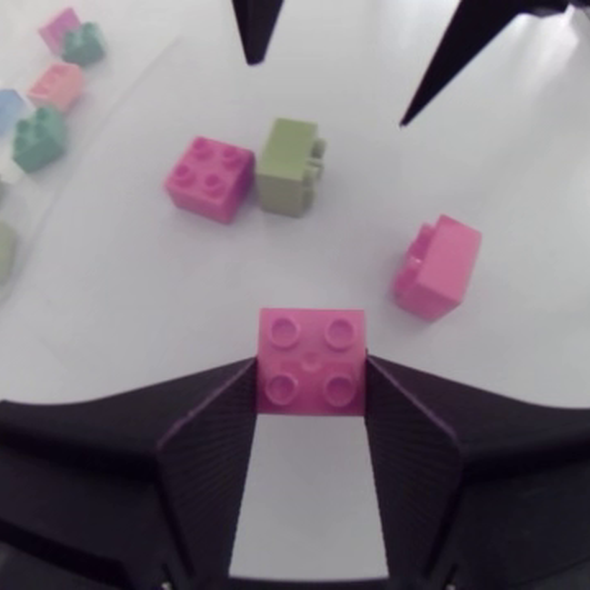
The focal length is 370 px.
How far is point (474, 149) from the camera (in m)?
0.187
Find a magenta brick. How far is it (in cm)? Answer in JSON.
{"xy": [210, 179], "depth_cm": 15.3}
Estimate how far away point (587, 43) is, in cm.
25.4
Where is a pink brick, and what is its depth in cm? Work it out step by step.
Pixel: (312, 338)
Opposite edges: (310, 413), (313, 310)
Size in pixels = sqrt((313 - 310)**2 + (413 - 310)**2) = 103 px
True size ~ 2.9 cm
Depth = focal length * true size / size in pixels = 370 * 2.9 / 103 = 10.4 cm
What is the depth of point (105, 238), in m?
0.165
